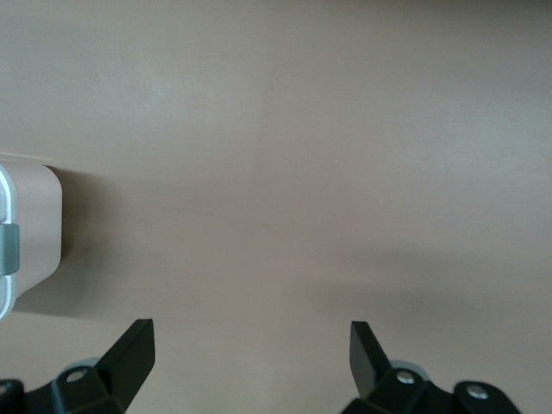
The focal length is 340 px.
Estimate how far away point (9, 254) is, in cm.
40.9
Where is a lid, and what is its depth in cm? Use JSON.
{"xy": [9, 226], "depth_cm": 40.6}
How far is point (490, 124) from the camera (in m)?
0.523
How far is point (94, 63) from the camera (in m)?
0.517
